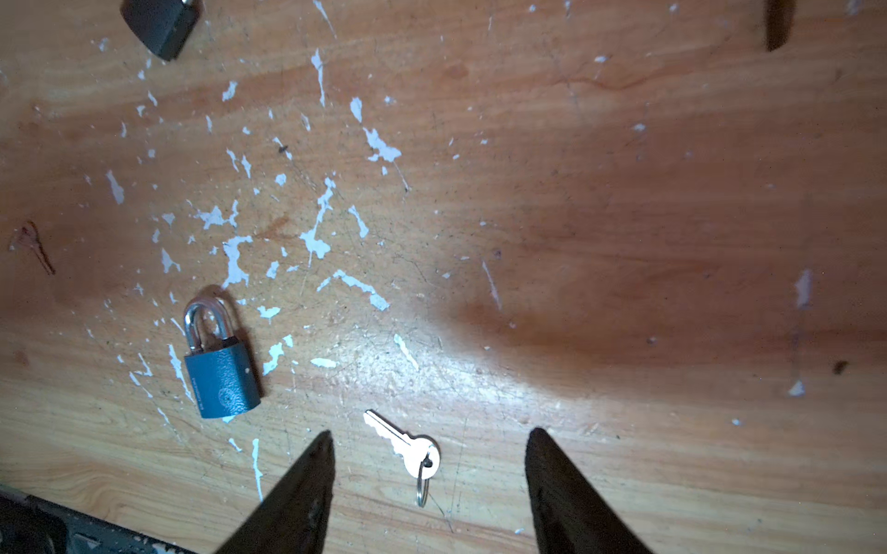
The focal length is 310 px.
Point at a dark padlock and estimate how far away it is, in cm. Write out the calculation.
Location: (220, 372)
Edges: (199, 296), (233, 415)
Span in the image = sqrt((233 - 199)**2 + (415 - 296)**2) = 124 px
Real span ~ 6.3 cm
Depth = focal length * real span / span in the image = 310 * 6.3 / 124 = 15.8 cm
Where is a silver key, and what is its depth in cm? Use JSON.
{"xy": [417, 448], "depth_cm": 15.3}
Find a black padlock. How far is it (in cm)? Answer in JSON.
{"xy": [161, 21], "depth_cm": 15.0}
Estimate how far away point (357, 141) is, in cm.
14.2
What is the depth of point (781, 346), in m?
0.109
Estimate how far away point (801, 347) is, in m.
0.108
